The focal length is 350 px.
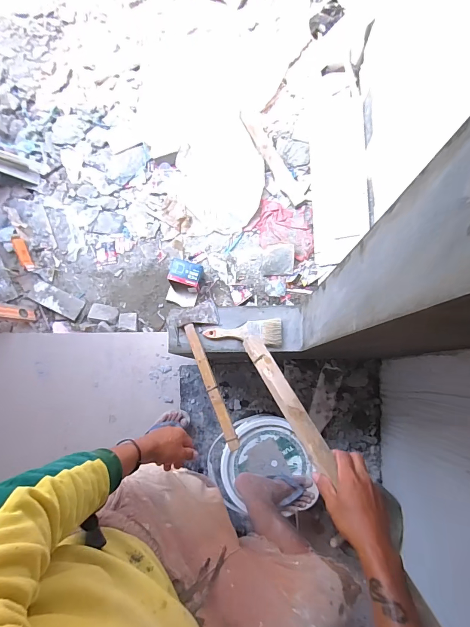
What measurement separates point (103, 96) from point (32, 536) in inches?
74.66

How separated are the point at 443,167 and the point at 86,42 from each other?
206.3 cm

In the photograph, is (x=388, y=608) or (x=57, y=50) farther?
(x=57, y=50)

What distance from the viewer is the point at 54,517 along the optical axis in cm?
32.2

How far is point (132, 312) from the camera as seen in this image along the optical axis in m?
1.528

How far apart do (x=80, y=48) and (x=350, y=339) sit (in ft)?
5.990

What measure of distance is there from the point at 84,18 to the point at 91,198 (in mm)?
897

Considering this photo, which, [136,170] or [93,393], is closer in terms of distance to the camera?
[93,393]

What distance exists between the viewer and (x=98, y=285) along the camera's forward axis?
1580 mm

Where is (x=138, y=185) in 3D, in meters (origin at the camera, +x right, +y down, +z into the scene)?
(-0.443, -0.581, 1.663)

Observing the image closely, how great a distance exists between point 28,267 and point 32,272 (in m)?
0.022

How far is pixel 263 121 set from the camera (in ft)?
5.575

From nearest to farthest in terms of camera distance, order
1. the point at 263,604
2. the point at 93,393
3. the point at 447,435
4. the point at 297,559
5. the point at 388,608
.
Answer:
the point at 388,608 → the point at 263,604 → the point at 297,559 → the point at 447,435 → the point at 93,393

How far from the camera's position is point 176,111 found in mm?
1674

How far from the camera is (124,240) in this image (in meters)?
1.614

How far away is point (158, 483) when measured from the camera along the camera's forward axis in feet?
2.100

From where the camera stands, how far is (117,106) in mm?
1691

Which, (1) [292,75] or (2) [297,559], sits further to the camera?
(1) [292,75]

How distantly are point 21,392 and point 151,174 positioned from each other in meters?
1.107

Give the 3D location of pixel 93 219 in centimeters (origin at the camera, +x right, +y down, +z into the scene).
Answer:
(-63.4, -41.3, 161.4)

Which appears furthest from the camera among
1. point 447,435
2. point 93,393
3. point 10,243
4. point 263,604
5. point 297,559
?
point 10,243

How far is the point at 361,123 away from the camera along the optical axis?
5.254 ft

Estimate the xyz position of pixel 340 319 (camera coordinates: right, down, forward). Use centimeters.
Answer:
(16.8, 1.0, 54.2)
